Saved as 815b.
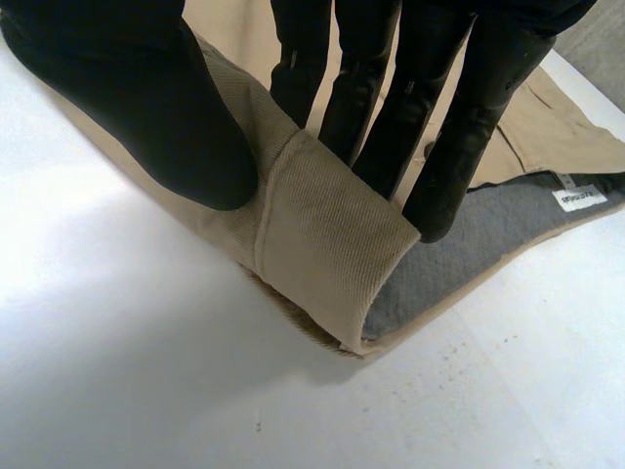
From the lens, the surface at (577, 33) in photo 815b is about 55.6 cm away.
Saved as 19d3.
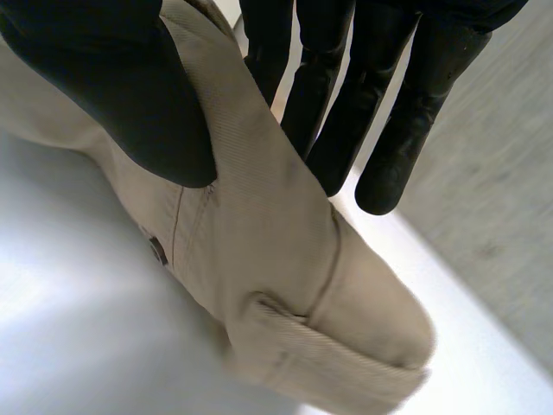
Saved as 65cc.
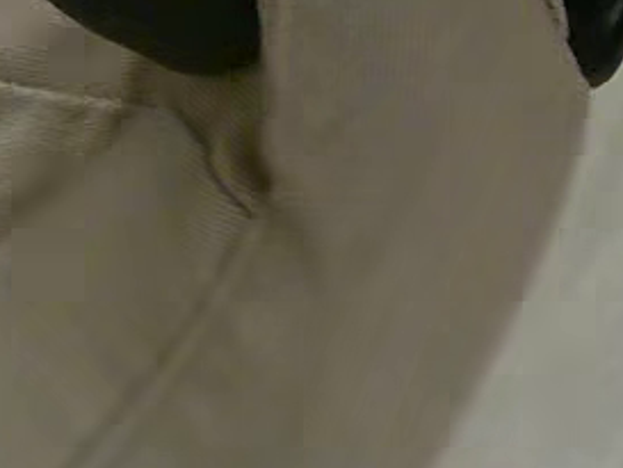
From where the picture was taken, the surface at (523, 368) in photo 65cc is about 52.6 cm away.
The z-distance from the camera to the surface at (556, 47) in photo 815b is 57.9 cm.
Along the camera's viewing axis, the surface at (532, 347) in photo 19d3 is 53.1 cm out.
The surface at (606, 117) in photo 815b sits 49.7 cm from the camera.
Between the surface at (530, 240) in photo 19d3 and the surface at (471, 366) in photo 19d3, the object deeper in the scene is the surface at (530, 240) in photo 19d3.
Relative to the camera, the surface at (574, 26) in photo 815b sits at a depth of 55.8 cm.
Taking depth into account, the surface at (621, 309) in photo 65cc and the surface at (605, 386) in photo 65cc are 4.4 cm apart.
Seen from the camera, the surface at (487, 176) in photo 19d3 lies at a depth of 55.9 cm.
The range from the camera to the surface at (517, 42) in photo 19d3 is 52.4 cm.
